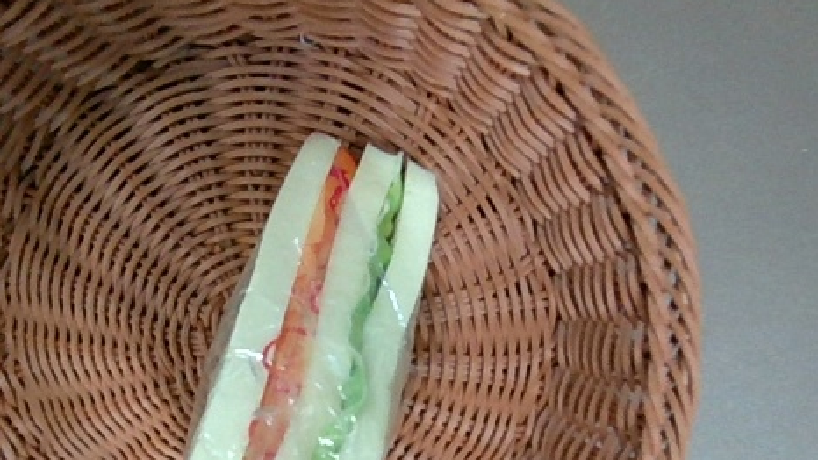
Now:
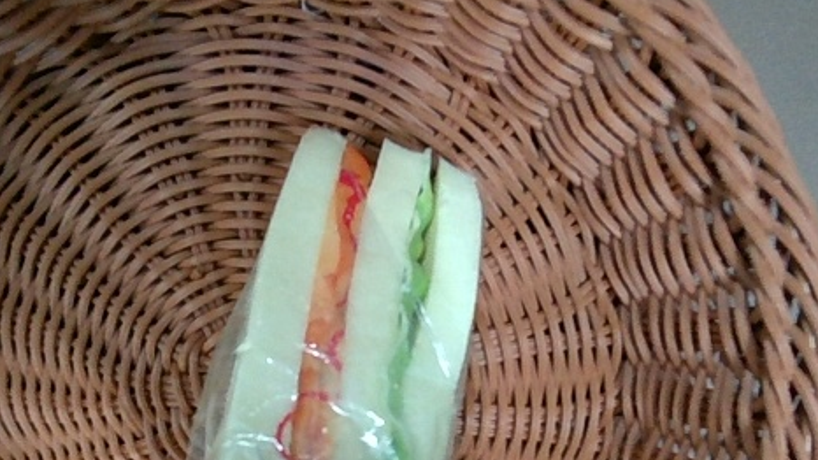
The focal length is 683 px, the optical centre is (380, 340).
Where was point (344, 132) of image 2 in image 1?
[336, 137]
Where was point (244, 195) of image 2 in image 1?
[256, 187]
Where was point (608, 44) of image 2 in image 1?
[527, 73]
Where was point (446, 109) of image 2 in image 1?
[413, 119]
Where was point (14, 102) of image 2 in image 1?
[77, 114]
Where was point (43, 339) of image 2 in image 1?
[96, 302]
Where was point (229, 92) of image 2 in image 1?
[244, 106]
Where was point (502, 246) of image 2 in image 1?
[458, 227]
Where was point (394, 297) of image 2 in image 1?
[362, 262]
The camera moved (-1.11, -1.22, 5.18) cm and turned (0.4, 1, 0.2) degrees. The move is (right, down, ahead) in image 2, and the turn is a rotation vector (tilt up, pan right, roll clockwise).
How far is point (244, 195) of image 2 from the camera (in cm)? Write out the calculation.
Same point in image 1: (256, 187)
Lens distortion: small
With the camera's turn undone = (256, 187) rotated by (-0.4, -1, -0.2) degrees = (243, 192)
Shift in y = 192 - 195 = -3 px, too small to triangulate
Depth by eye ≈ 20.0 cm
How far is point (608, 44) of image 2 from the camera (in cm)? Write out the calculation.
Same point in image 1: (527, 73)
Lens distortion: small
With the camera's turn undone = (527, 73) rotated by (-0.4, -1, -0.2) degrees = (513, 79)
Shift in x = 513 - 608 = -95 px
Pixels from centre = 513 - 380 = 133 px
Depth = (focal length · move right - pixels from centre · move ahead) / shift = (683 · (-1.11) - 133 · 5.18) / (-95) = (-758.13 - 688.94) / (-95) = -1447.07 / (-95) = 15.2 cm
